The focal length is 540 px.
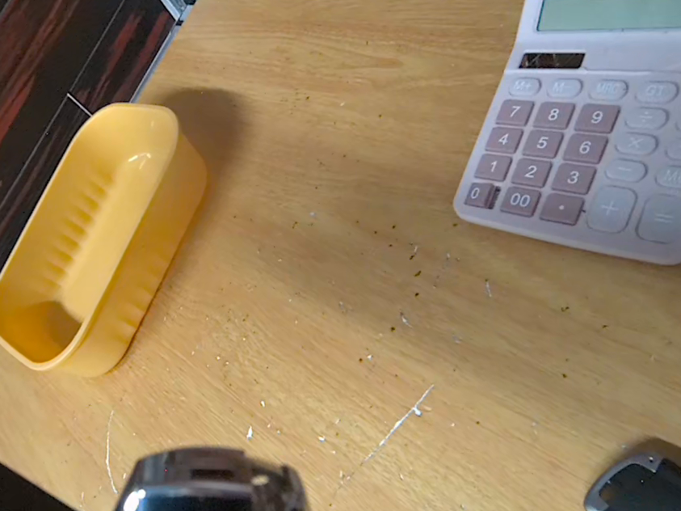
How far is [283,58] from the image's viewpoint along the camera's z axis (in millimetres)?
528

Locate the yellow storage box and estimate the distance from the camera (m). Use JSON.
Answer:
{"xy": [98, 242], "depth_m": 0.519}

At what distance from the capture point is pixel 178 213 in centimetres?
46.0

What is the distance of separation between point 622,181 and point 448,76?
14.9 centimetres

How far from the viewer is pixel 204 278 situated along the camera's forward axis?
0.450 metres

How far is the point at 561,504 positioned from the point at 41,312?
17.42 inches

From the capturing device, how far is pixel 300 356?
15.14 inches

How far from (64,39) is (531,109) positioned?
0.514 m

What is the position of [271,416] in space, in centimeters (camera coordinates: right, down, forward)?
(-5.0, 10.4, 37.3)

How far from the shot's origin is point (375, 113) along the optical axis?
1.485ft

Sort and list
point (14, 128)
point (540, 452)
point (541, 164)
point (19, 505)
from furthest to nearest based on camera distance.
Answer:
point (14, 128) > point (541, 164) > point (540, 452) > point (19, 505)

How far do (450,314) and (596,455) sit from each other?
9.7cm

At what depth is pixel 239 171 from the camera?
0.488 m

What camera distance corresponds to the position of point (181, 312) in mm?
444

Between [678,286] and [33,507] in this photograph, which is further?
[678,286]

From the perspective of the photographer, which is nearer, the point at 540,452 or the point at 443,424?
the point at 540,452

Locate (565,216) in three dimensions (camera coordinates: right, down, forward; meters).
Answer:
(0.115, -0.019, 0.347)

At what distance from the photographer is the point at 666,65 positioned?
35.3 cm
